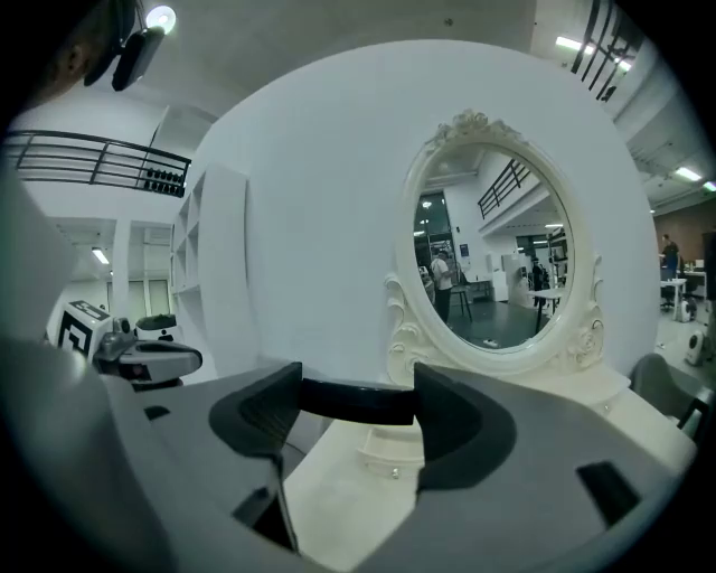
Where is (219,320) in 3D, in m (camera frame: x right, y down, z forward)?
(-0.653, 0.174, 0.667)

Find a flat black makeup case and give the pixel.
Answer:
(357, 401)

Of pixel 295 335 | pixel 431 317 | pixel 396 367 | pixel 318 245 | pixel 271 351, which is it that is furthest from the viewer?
pixel 271 351

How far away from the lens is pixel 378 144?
0.487m

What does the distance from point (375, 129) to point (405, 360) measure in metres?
0.772

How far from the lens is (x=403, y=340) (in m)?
0.418

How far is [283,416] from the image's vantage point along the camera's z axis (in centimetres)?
6.4

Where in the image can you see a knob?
[395, 473]

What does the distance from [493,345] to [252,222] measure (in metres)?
1.123

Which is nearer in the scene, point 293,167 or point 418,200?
point 418,200

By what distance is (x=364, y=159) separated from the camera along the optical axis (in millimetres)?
511

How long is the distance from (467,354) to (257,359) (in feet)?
3.185

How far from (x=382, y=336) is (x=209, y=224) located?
927 millimetres

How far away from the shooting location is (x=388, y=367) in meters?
0.432

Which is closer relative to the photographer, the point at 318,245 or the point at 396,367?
the point at 396,367

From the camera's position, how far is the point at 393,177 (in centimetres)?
47.7

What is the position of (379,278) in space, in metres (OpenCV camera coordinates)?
(0.069, -0.019, 0.516)

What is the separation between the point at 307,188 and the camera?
620 millimetres

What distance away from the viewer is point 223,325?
2.228 ft
